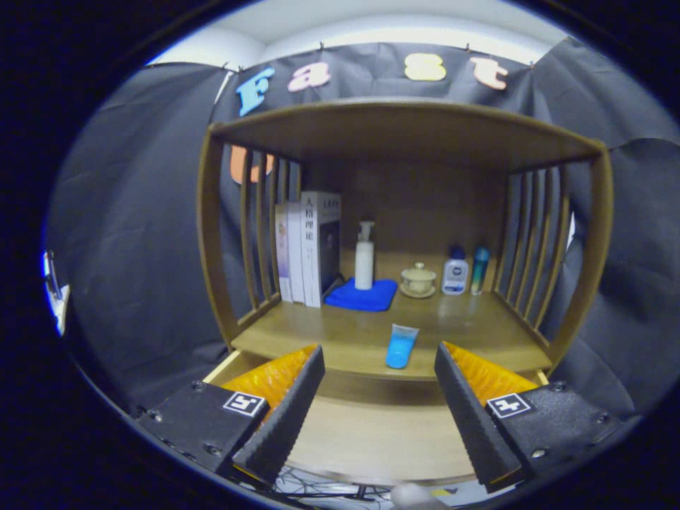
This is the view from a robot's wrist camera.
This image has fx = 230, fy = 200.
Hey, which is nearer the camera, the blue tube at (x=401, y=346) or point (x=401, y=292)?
The blue tube at (x=401, y=346) is nearer.
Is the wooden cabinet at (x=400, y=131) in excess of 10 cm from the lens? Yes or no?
Yes
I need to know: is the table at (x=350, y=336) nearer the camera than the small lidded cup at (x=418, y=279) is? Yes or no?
Yes
